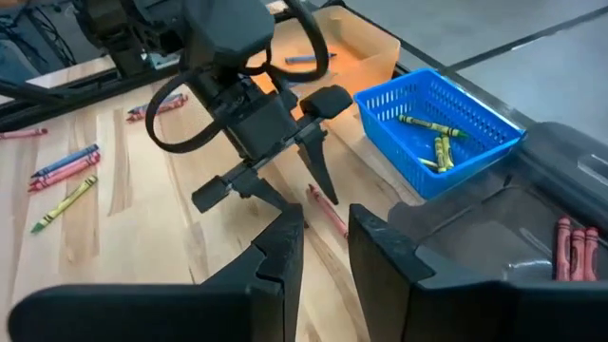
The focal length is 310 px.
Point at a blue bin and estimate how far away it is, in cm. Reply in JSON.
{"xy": [419, 95], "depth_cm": 40.8}
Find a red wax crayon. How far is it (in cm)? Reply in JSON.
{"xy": [592, 234], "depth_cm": 27.0}
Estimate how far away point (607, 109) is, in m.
1.50
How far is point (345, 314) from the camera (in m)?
0.26
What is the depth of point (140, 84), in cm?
55.7
